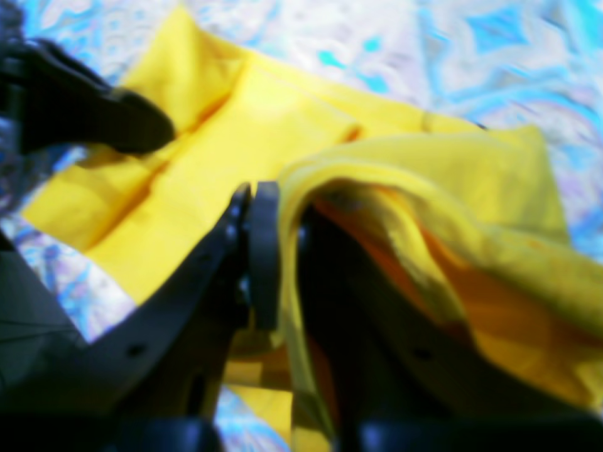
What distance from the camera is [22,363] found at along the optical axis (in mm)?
1114

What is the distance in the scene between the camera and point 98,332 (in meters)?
0.253

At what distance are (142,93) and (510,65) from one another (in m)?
0.251

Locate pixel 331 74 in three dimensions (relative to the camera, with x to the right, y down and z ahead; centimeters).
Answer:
(2.1, -10.7, 24.4)

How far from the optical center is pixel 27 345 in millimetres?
1122

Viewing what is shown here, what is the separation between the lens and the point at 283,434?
212 mm

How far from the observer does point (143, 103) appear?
0.759ft

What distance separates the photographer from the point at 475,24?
22.7 cm

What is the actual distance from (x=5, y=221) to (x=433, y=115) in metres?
0.369

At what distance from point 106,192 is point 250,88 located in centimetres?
13.7

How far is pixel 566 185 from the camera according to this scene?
200 mm

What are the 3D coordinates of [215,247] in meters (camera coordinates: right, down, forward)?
(-0.022, 0.005, 0.086)

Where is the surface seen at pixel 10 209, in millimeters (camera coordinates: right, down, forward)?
(-268, -15, 297)

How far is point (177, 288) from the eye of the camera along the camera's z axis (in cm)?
7.2

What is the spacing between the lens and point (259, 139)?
0.246m

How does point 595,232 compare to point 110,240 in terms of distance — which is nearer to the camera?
point 595,232

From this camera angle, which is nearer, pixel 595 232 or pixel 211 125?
pixel 595 232

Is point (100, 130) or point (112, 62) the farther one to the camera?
point (112, 62)

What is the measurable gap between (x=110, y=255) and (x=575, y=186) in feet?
1.020

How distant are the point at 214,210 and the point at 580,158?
22.1cm

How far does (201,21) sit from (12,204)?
238mm
